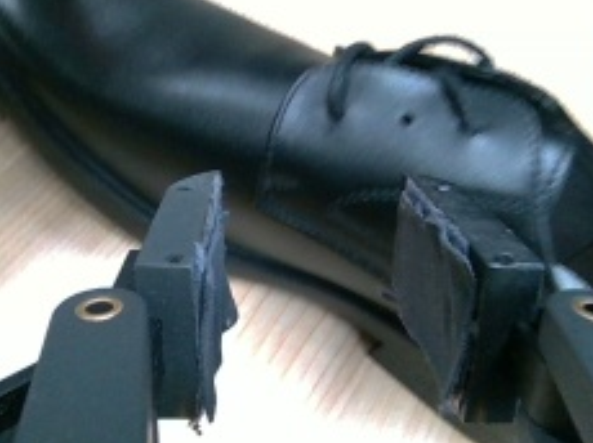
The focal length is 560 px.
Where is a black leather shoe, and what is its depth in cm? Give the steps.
Pixel: (166, 91)
Opposite edges: (351, 293), (409, 47)
Size in the image = sqrt((409 - 351)^2 + (293 - 47)^2) = 253 px
Real size: about 7.7 cm
Distance = focal length * real size / size in the image = 560 * 7.7 / 253 = 17.0 cm
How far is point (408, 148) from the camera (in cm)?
14.7
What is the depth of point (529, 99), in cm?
14.8
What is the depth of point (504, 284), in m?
0.077
